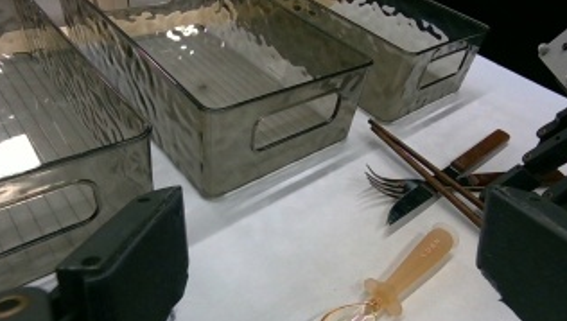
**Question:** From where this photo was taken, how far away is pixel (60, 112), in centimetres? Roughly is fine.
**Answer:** ~32 centimetres.

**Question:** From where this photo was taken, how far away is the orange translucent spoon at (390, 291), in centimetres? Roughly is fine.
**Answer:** ~23 centimetres.

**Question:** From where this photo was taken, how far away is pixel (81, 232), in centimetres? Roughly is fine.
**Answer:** ~21 centimetres.

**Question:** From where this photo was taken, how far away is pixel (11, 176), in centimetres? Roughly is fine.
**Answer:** ~17 centimetres.

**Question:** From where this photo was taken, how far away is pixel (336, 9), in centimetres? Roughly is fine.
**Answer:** ~56 centimetres.

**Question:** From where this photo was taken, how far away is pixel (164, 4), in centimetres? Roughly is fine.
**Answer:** ~45 centimetres.

